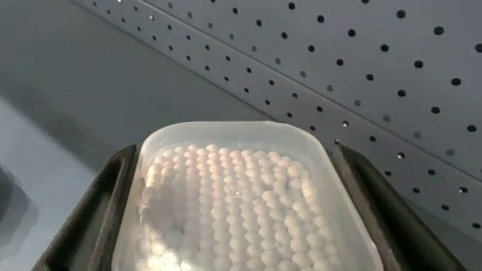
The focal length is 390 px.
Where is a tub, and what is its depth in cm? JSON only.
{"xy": [239, 256], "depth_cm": 10.3}
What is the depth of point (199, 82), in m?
0.415
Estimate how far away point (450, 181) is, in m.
0.300
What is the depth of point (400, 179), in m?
0.326
